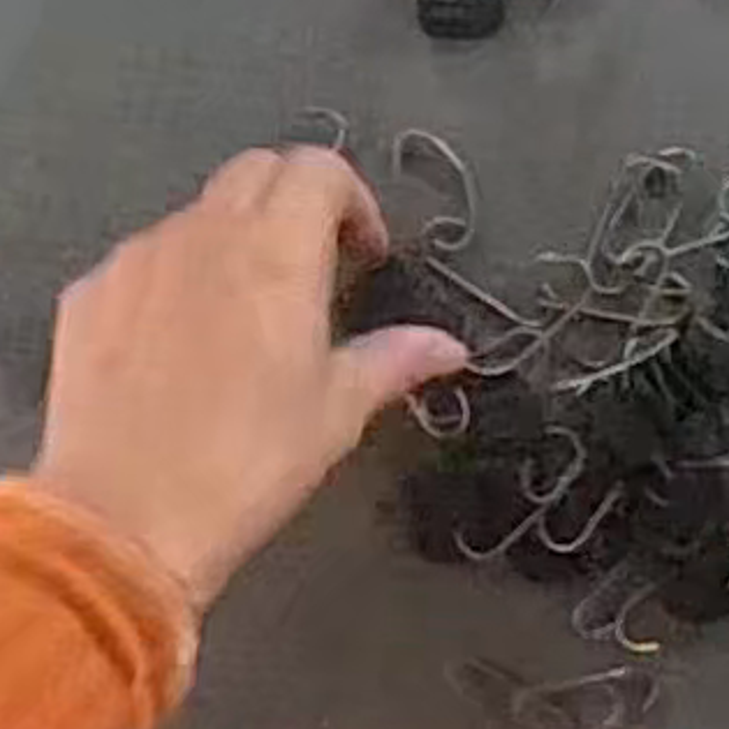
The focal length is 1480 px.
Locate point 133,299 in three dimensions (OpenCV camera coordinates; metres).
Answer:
(-0.055, -0.016, 0.366)

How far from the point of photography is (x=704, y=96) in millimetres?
416

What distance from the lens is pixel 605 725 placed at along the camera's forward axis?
0.445m

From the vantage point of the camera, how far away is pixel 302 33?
0.420 metres

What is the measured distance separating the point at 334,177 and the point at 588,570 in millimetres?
140

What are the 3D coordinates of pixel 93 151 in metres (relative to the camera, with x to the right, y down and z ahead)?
(-0.076, -0.061, 0.431)

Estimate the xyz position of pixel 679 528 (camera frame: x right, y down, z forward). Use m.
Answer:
(0.092, 0.048, 0.429)

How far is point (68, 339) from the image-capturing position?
378 mm

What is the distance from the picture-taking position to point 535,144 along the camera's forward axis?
42.2 cm

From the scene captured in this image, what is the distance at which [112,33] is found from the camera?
425 millimetres

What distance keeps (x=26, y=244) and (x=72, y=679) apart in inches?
6.33

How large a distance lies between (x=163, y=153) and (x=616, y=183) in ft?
0.427

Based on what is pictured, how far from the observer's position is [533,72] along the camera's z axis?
1.375ft

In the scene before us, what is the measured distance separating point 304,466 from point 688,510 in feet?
0.417

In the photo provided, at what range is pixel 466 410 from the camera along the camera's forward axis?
0.429 m

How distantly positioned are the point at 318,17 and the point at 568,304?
109 millimetres

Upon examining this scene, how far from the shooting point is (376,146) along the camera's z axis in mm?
423

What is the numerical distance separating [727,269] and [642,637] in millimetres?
112
